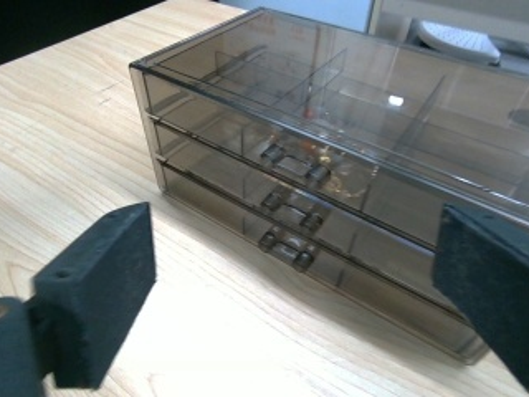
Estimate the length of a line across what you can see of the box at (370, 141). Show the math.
Physical size ≈ 17.0 cm
Endpoints: (334, 287), (395, 45)
Size in pixels = √((395 − 334)² + (287 − 45)²) = 250 px
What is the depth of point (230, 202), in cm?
23.3
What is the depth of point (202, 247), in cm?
24.6
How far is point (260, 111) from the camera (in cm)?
17.8
